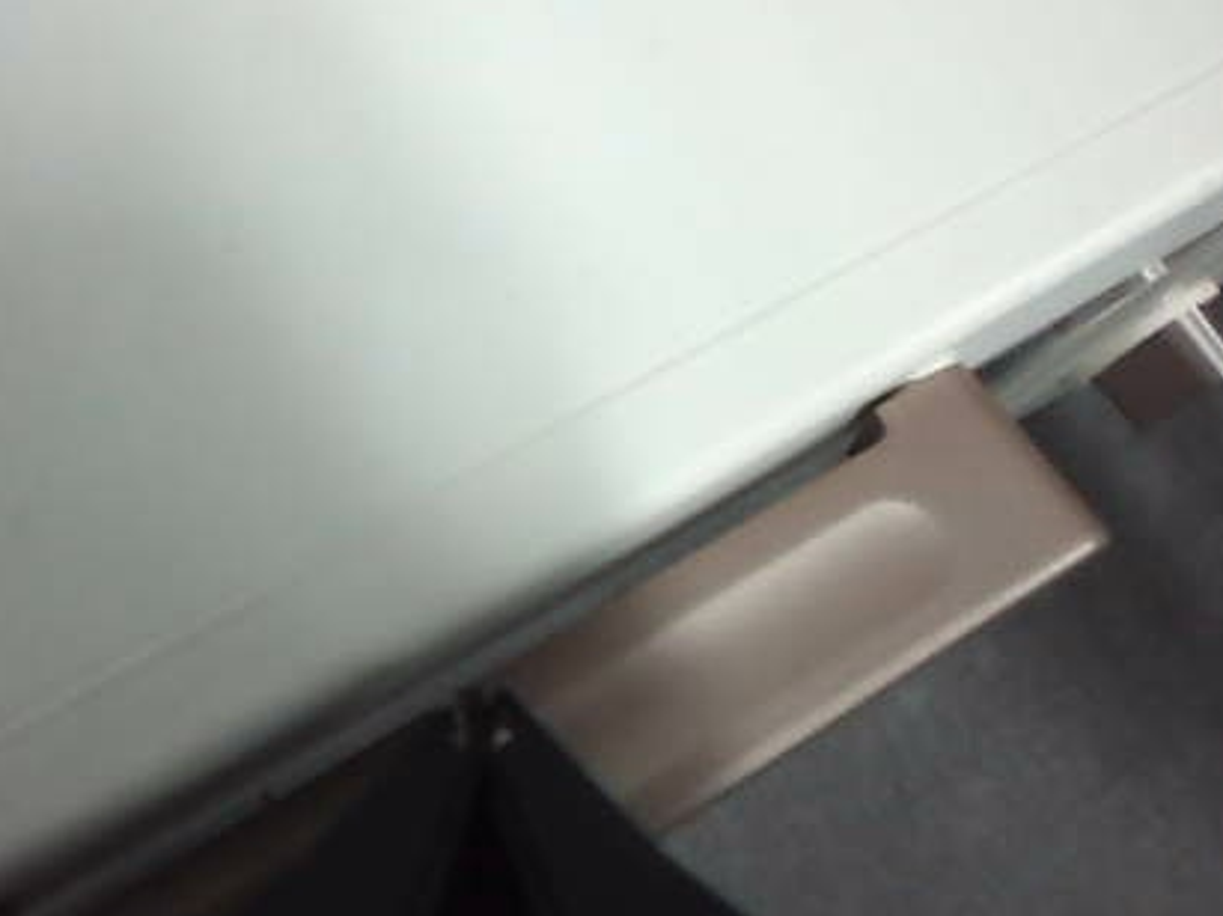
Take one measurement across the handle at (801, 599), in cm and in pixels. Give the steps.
Real span ≈ 2.2 cm
Endpoints: (746, 522), (868, 694)
Span in pixels = √((868 − 746)² + (694 − 522)²) = 211 px
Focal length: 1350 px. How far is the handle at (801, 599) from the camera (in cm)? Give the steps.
Distance = focal length × real span / span in pixels = 1350 × 2.2 / 211 = 14.1 cm
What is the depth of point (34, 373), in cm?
13.6
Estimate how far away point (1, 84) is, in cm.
14.6
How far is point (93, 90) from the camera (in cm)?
14.7
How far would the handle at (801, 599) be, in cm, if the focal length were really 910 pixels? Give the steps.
Distance = focal length × real span / span in pixels = 910 × 2.2 / 211 = 9.5 cm
